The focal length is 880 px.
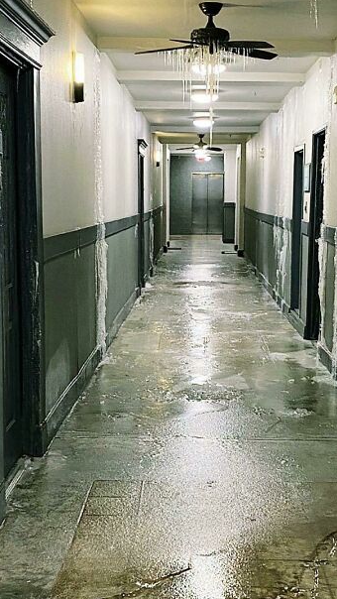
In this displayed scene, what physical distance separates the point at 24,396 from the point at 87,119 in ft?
8.02

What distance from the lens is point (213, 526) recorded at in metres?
3.22

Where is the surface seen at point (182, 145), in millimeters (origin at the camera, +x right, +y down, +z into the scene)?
(317, -3304, 19026)

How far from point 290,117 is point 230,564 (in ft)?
22.4

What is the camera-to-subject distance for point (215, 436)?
4.41 m

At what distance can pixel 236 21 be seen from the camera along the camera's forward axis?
5.80 m

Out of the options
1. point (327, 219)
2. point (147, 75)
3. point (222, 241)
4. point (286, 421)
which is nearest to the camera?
point (286, 421)

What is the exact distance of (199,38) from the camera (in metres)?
5.20

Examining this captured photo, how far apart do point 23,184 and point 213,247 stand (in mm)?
15722

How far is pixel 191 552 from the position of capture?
9.77ft

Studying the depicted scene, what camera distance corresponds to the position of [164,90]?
9.18 meters

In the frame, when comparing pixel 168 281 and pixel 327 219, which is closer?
pixel 327 219

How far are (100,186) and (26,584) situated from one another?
4036 millimetres

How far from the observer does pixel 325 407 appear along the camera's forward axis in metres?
5.10

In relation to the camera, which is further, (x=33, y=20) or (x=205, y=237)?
(x=205, y=237)

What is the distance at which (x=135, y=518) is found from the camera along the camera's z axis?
3311 millimetres

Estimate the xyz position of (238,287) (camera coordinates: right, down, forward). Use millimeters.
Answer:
(933, -160, 11658)

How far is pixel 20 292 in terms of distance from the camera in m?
4.04

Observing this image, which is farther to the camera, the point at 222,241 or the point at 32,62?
the point at 222,241

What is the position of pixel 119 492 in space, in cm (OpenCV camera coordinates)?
(-20, 80, 361)

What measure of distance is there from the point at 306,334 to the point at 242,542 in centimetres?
453

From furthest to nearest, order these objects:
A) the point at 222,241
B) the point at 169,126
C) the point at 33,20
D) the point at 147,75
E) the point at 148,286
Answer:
the point at 222,241, the point at 169,126, the point at 148,286, the point at 147,75, the point at 33,20

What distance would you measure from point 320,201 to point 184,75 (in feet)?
6.03
